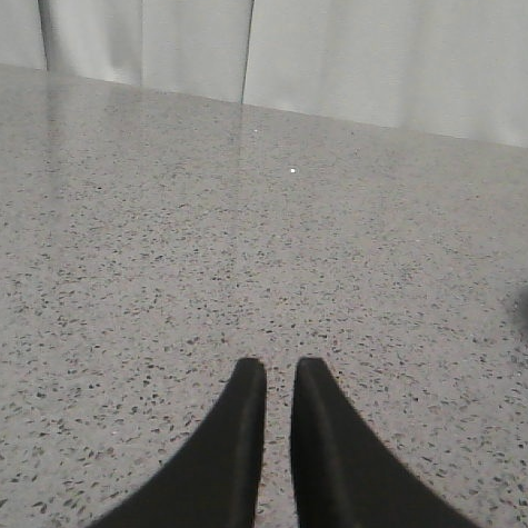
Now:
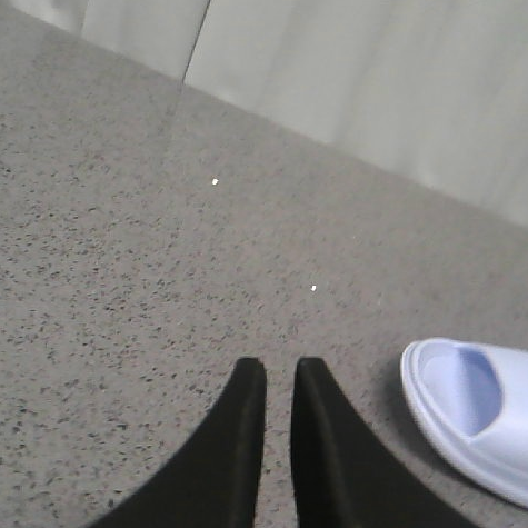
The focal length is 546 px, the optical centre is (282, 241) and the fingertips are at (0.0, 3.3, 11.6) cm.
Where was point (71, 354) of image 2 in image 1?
[188, 317]
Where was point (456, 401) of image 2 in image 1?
out of view
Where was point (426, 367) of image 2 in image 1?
out of view
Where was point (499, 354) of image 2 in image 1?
out of view
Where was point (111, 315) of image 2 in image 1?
[219, 283]
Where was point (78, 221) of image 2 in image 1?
[171, 216]
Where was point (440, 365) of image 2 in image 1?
out of view
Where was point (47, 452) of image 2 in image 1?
[180, 399]
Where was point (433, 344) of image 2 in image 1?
out of view
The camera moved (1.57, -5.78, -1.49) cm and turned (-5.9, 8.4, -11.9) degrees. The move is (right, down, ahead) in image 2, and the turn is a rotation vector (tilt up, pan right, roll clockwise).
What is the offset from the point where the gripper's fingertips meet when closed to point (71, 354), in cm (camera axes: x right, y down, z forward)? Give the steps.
Same point in image 1: (188, 317)
Lens distortion: small
Without the rotation = (188, 317) rotated by (5.9, -8.4, 11.9) degrees = (96, 232)
Parallax in y = 232 − 354 = -122 px
Pixels from centre = 232 − 241 = -9 px
Depth = (focal length × move down − pixels from centre × move ahead) ÷ parallax = (546 × (-5.78) − (-9) × (-1.49)) ÷ (-122) = (-3155.88 − 13.41) ÷ (-122) = -3169.29 ÷ (-122) = 26.0 cm
Right of the camera = (x − centre x) × depth ÷ focal length = (71 − 282) × 26.0 ÷ 546 = -10.0 cm
Down from the camera = (y − centre y) × depth ÷ focal length = (354 − 241) × 26.0 ÷ 546 = 5.4 cm
From the fingertips = (right, down, depth) − fingertips = (-10.0, 5.4, 26.0) − (0.0, 3.3, 11.6) = (-10.0, 2.1, 14.4) cm
Between the fingers? no
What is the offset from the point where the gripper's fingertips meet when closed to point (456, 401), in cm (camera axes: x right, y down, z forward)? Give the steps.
Same point in image 1: out of view, so can't triangulate
Depth ≈ 31.0 cm
Right of the camera ≈ 9.7 cm
Down from the camera ≈ 9.0 cm
From the fingertips = (right, down, depth) − fingertips = (9.7, 9.0, 31.0) − (0.0, 3.3, 11.6) = (9.7, 5.7, 19.4) cm
Between the fingers? no
